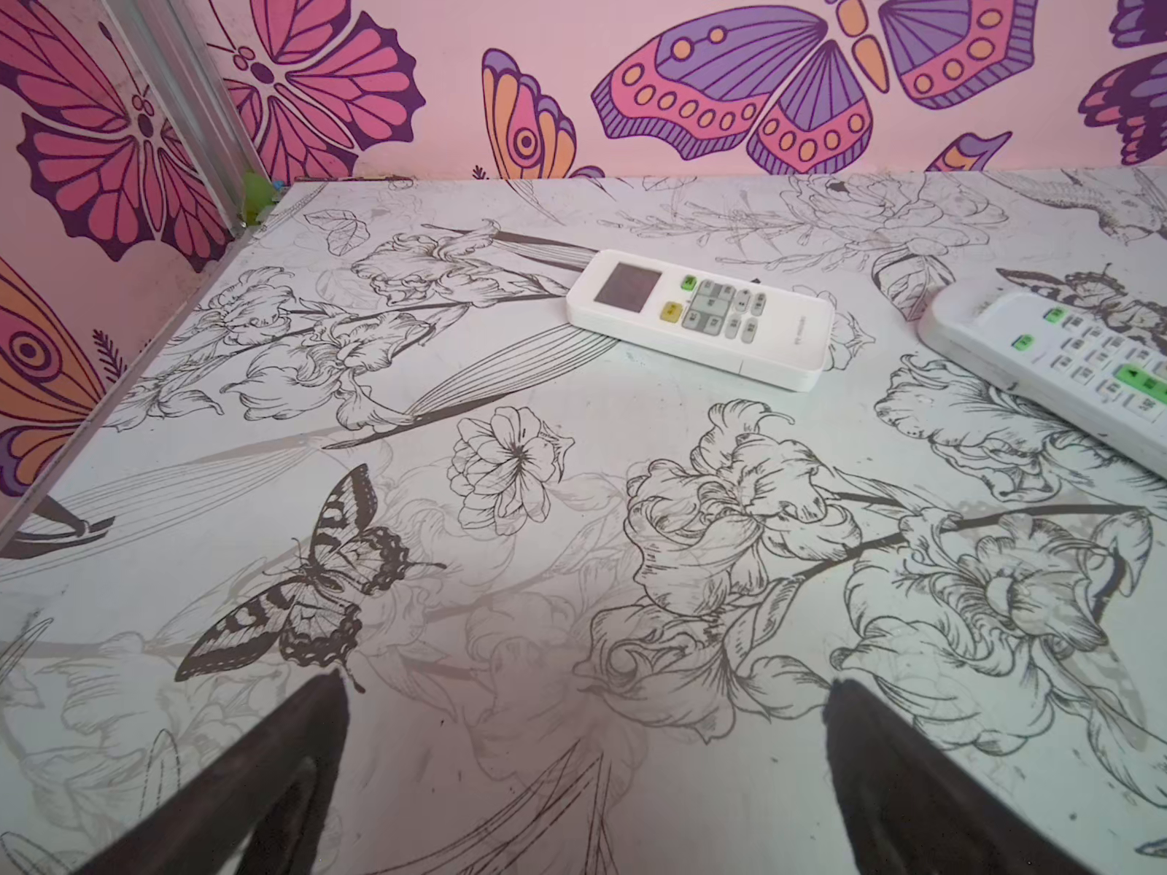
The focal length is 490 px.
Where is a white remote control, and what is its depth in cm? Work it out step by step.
Pixel: (752, 329)
Edge pixels: (572, 286), (828, 349)
Size in pixels = √((828 − 572)² + (349 − 286)²) = 264 px
Actual size ≈ 13.1 cm
Depth = focal length × actual size ÷ size in pixels = 490 × 13.1 ÷ 264 = 24.3 cm
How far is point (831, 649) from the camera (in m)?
0.166
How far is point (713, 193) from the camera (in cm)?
35.8
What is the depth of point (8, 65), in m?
0.262
